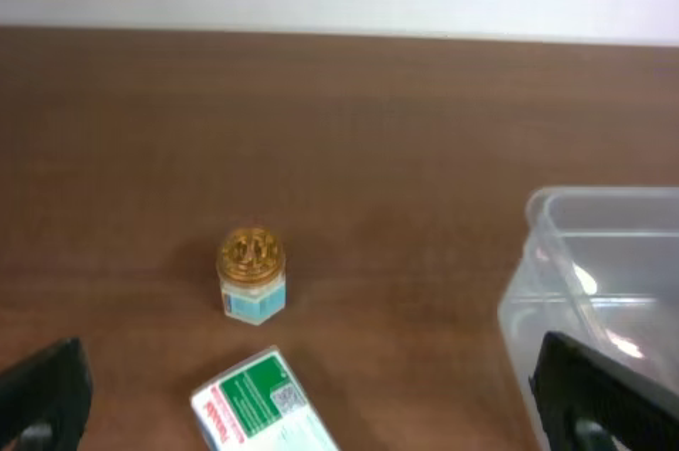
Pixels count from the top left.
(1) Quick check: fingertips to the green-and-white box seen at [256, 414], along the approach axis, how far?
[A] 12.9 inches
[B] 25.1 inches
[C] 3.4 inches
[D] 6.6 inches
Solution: C
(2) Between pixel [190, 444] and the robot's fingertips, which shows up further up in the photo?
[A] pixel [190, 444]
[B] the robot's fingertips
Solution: B
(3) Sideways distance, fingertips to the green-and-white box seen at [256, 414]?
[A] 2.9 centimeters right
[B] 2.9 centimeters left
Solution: B
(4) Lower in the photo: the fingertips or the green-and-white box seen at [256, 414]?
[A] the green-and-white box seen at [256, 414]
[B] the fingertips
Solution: A
